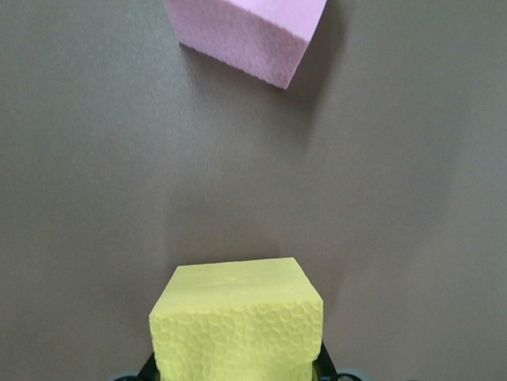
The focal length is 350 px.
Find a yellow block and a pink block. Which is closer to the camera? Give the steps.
Yellow block: at (236, 326), depth ~ 11.8 cm
Pink block: at (260, 36), depth ~ 13.9 cm
Compare the depths: 11.8 < 13.9
Closer: yellow block
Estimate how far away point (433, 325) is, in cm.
20.4
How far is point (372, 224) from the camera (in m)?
0.194
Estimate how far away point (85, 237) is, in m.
0.183
